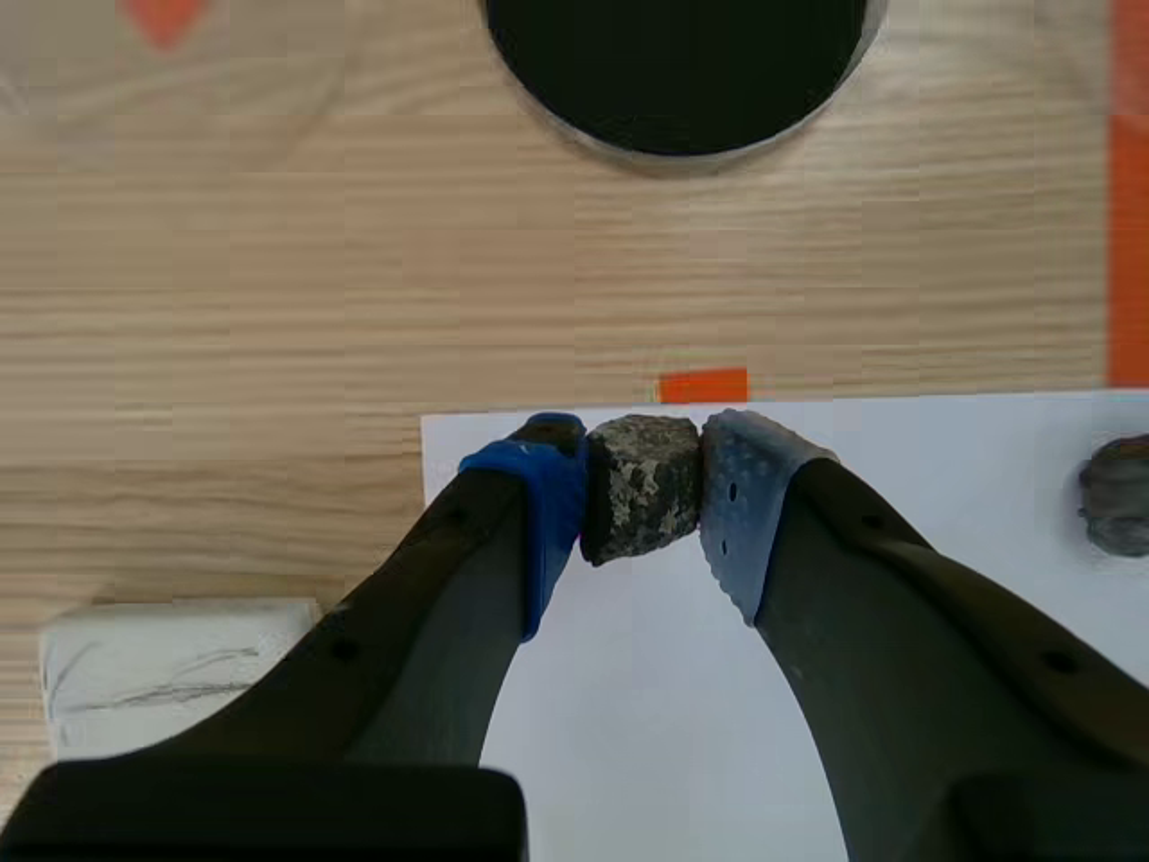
[request] If the goal is to get the white block @ (171, 667) farther from the photo's vertical midline, should I tap its left or right side?
[reply] right
[request] If someone named the wrong side of the grey-brown speckled mineral for the white block @ (171, 667) from the camera's view, which side would a correction say: right or left?
[reply] left
